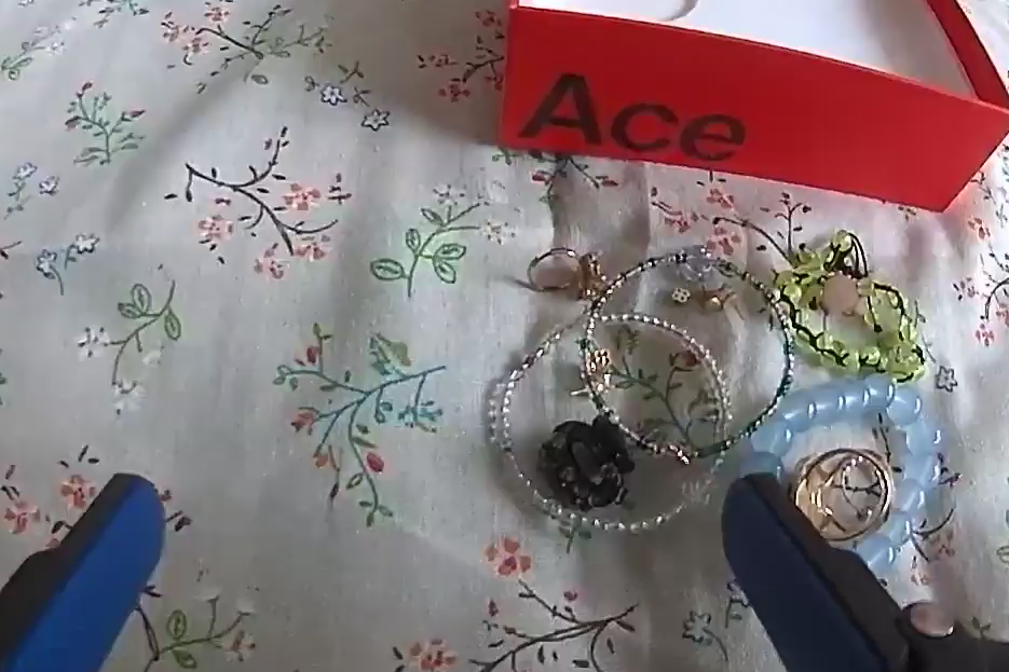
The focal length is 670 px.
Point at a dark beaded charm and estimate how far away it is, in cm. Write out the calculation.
Pixel: (583, 460)
Edge pixels: (539, 473), (630, 455)
Apparent span = √((630 - 539)² + (473 - 455)²) = 93 px
Real span ≈ 2.4 cm
Distance = focal length · real span / apparent span = 670 · 2.4 / 93 = 17.3 cm
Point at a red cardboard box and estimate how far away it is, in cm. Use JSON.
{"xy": [853, 80], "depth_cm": 16.0}
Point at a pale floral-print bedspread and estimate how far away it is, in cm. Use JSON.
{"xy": [133, 172], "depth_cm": 20.5}
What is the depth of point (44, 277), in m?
0.186
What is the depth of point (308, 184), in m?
0.208
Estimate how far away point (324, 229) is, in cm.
20.0
